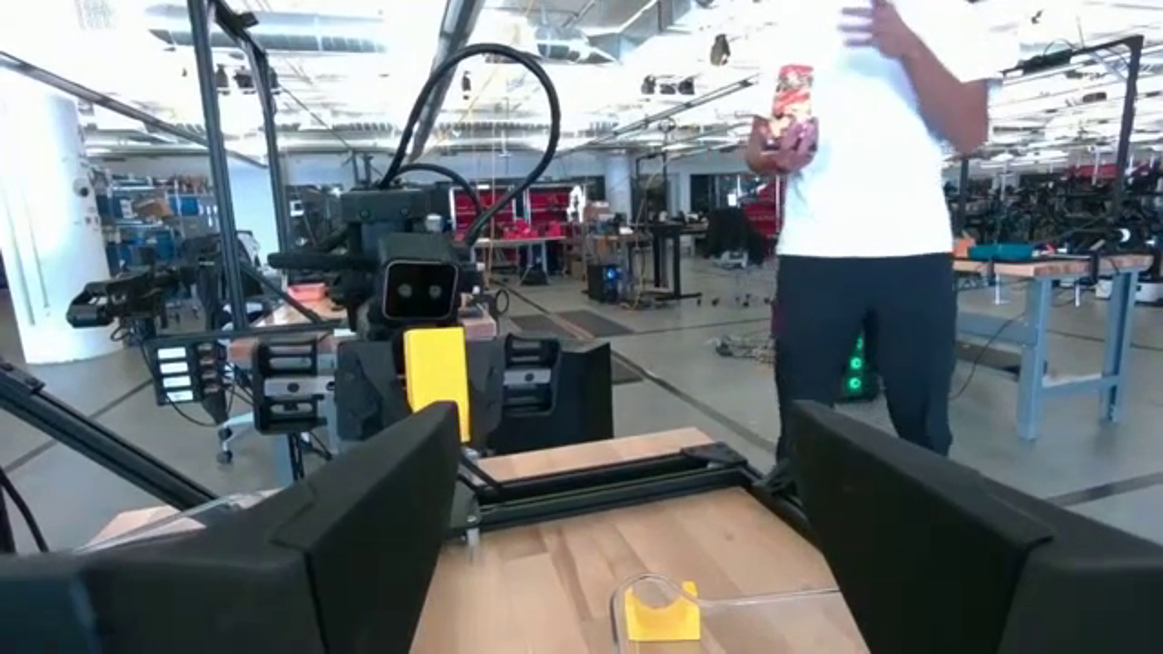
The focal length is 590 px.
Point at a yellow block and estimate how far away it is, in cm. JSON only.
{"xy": [433, 346], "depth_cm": 30.2}
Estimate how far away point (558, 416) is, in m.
2.458
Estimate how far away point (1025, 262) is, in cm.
273.4
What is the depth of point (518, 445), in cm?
242.7
